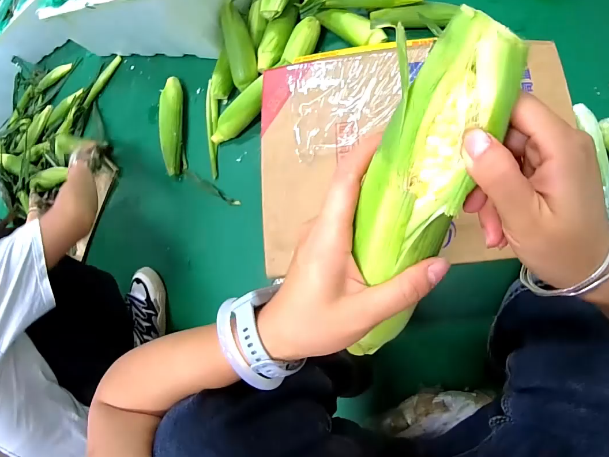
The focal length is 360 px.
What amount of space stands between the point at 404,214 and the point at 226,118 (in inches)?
23.45

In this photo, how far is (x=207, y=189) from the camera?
0.743 meters

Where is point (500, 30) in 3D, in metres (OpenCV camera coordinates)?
(0.084, -0.090, 0.123)

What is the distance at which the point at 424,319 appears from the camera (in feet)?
1.872

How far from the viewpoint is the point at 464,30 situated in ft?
0.438

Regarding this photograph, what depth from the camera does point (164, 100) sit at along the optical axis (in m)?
0.735

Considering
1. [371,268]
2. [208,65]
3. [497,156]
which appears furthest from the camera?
[208,65]

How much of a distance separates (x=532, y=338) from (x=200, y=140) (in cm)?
73.3

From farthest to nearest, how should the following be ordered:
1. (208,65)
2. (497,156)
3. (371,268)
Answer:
1. (208,65)
2. (371,268)
3. (497,156)

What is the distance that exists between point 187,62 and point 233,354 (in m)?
0.798

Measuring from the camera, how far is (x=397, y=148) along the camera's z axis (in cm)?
16.2

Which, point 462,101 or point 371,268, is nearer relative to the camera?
point 462,101

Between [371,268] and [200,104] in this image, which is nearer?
[371,268]

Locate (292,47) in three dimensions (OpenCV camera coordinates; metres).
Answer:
(-0.037, -0.351, 0.637)

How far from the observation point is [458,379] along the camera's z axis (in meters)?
0.553

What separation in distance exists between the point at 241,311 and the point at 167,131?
63.1cm

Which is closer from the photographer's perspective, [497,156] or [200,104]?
[497,156]

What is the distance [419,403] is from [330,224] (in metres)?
0.467

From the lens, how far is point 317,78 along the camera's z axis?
0.456m

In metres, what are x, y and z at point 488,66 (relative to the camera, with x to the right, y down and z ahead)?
(0.081, -0.074, 0.134)

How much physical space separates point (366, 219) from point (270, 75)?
0.379 metres

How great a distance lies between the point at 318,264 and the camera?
0.192 meters

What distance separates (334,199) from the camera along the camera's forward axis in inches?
7.55
